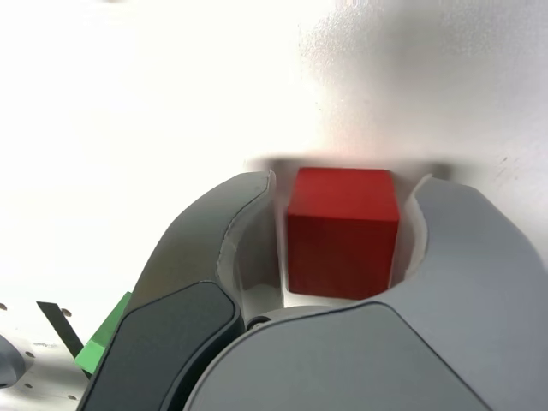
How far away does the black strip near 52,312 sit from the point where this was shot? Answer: ~10.4 inches
